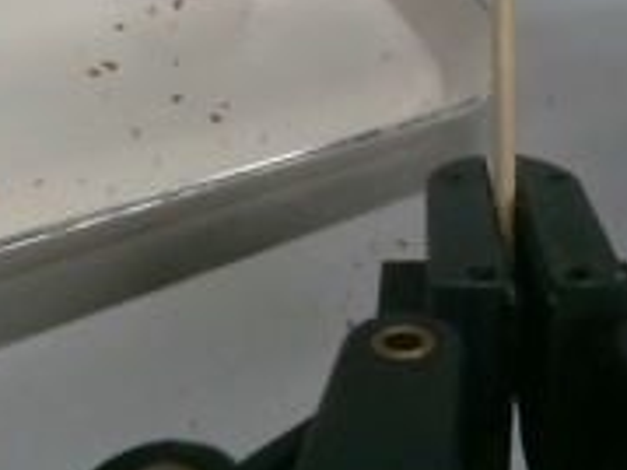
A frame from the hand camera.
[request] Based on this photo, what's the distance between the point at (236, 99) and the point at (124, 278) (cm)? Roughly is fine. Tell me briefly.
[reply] Looks like 5 cm.
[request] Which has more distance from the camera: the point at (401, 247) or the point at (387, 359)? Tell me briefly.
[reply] The point at (401, 247) is the farther one.
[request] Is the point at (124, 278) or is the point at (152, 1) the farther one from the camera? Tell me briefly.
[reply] I'd go with the point at (152, 1).
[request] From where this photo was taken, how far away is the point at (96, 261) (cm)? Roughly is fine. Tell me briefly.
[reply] Maybe 14 cm.
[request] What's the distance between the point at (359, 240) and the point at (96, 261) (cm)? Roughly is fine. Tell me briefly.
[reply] About 5 cm, straight-line.
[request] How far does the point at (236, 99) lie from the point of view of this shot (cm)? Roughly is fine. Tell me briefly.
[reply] That's 16 cm.
